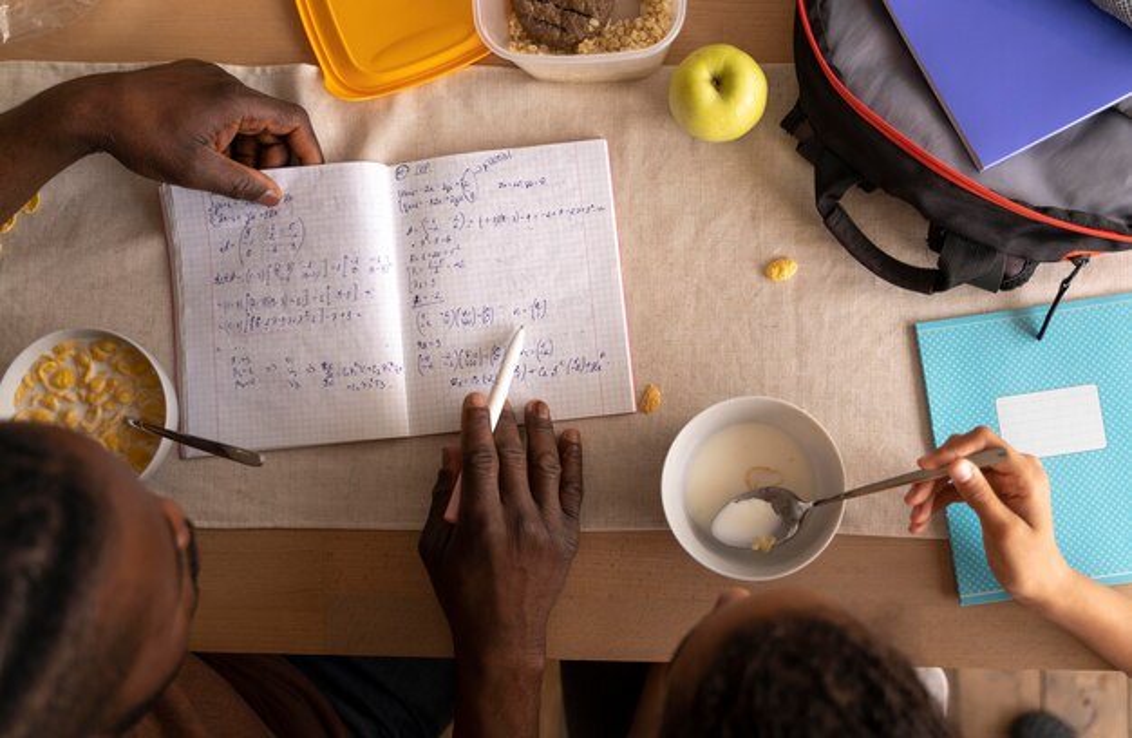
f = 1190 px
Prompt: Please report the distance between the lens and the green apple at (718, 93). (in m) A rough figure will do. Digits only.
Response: 0.85

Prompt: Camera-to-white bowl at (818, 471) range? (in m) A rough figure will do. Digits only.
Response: 0.84

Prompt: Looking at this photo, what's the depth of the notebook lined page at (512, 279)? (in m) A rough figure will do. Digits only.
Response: 0.89

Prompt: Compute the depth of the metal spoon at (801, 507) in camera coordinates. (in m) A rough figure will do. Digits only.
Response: 0.83

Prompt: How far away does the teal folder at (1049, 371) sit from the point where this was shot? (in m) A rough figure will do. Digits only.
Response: 0.85

